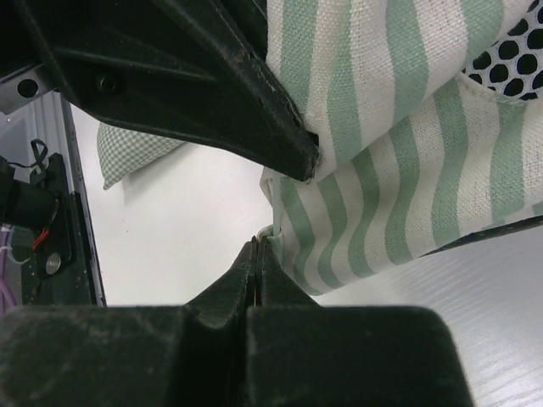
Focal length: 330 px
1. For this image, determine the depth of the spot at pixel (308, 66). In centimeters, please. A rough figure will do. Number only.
9
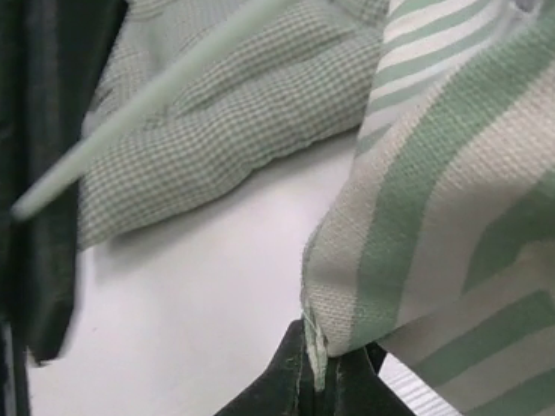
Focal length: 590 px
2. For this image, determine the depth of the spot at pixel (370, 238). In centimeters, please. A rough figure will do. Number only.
9
